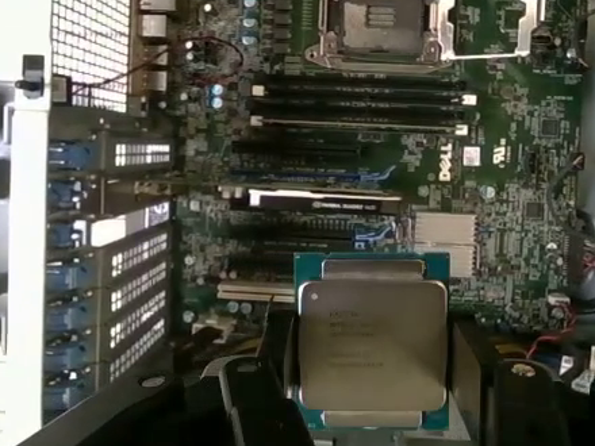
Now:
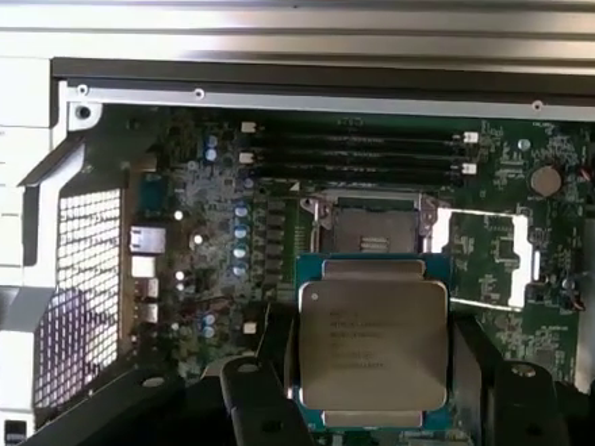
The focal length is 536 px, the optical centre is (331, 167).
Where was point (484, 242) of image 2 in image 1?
[490, 11]
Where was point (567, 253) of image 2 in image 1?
[571, 23]
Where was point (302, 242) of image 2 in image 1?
[310, 14]
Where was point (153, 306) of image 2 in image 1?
[162, 73]
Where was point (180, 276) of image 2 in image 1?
[189, 45]
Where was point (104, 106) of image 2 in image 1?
out of view
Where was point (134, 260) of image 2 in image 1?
[145, 19]
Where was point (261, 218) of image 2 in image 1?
out of view
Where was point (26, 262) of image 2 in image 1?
out of view
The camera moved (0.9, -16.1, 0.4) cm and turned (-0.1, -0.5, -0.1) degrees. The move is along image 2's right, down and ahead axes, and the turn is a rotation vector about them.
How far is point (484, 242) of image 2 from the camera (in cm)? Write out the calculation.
Same point in image 1: (490, 11)
Lens distortion: small
Without the rotation = (490, 11) rotated by (0.1, 0.5, 0.1) degrees = (495, 10)
Parallax in y = 10 - 242 = -232 px
Pixels from centre = 10 - 167 = -157 px
Depth = (focal length · move down - pixels from centre · move ahead) / parallax = (536 · (-16.1) - (-157) · 0.4) / (-232) = (-8629.6 - (-62.8)) / (-232) = -8566.8 / (-232) = 36.9 cm
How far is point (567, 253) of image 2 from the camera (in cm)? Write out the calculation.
Same point in image 1: (571, 23)
Lens distortion: small
Without the rotation = (571, 23) rotated by (0.1, 0.5, 0.1) degrees = (577, 22)
Parallax in y = 22 - 253 = -231 px
Pixels from centre = 22 - 167 = -145 px
Depth = (focal length · move down - pixels from centre · move ahead) / parallax = (536 · (-16.1) - (-145) · 0.4) / (-231) = (-8629.6 - (-58)) / (-231) = -8571.6 / (-231) = 37.1 cm
